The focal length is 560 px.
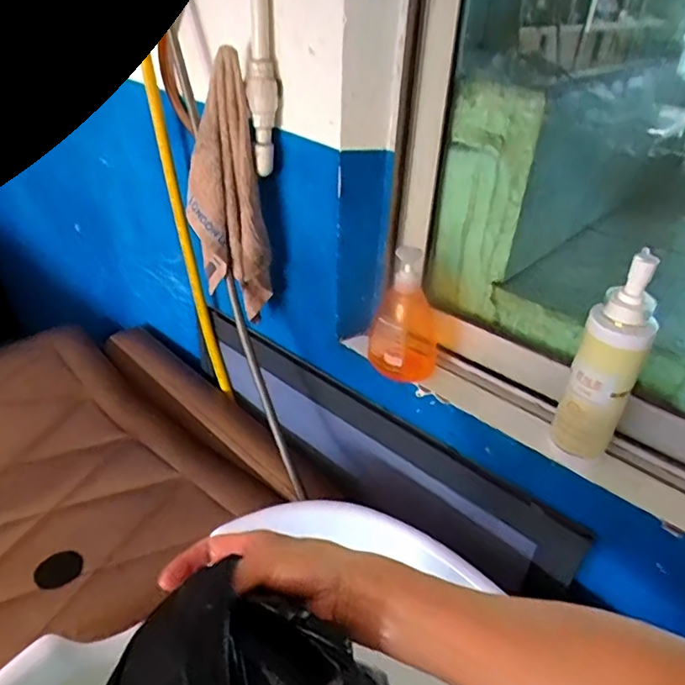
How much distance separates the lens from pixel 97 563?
2.560ft

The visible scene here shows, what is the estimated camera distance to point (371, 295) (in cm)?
81.0

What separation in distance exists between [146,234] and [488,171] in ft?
2.34

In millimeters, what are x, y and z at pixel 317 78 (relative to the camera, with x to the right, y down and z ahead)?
(-29, -308, 653)

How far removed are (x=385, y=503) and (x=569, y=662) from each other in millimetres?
569

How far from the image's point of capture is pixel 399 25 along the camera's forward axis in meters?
0.62

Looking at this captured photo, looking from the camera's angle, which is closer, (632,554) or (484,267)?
(632,554)

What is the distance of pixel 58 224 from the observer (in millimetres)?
1359

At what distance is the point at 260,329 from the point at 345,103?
16.10 inches

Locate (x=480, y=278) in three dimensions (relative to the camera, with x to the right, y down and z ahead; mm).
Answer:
(185, -86, 755)

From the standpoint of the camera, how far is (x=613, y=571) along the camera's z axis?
0.63 m

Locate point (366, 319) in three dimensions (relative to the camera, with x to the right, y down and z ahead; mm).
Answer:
(35, -33, 824)

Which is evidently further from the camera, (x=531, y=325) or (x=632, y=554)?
(x=531, y=325)

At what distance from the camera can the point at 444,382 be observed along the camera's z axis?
0.76m

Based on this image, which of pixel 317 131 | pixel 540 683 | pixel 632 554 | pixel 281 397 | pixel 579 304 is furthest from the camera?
pixel 281 397

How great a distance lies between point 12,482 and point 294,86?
786mm

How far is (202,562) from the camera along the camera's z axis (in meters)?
0.40

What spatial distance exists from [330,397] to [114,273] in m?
0.72

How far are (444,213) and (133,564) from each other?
0.64m

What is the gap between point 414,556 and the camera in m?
0.68

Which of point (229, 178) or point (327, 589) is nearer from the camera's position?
point (327, 589)

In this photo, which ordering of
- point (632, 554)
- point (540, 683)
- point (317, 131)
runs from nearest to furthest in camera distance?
point (540, 683), point (632, 554), point (317, 131)

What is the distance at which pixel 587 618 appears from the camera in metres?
0.34
